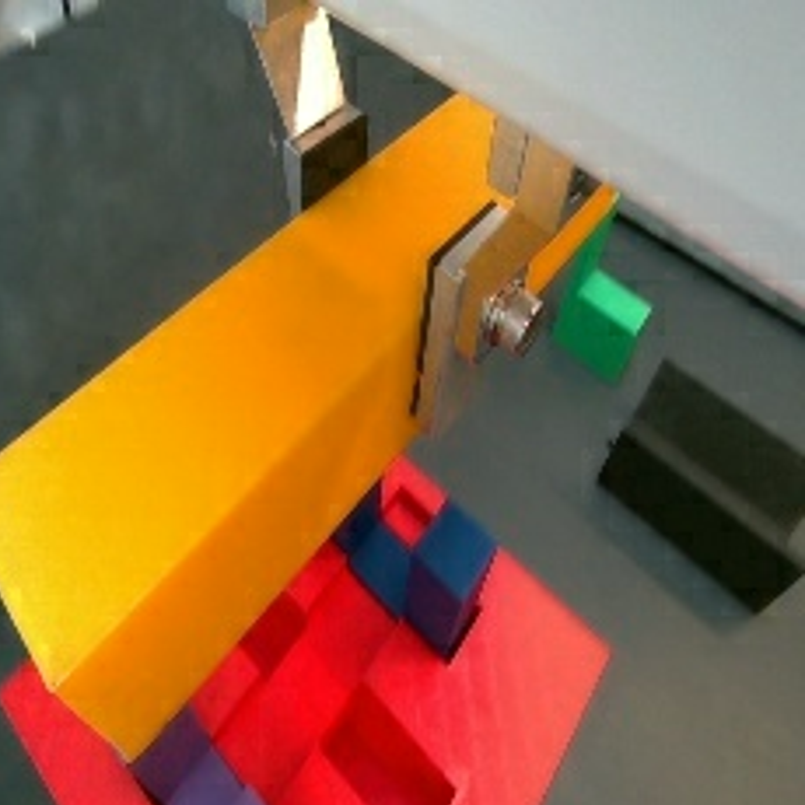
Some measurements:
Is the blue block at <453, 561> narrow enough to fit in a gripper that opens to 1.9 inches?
Yes
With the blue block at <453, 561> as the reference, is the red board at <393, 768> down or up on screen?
Down
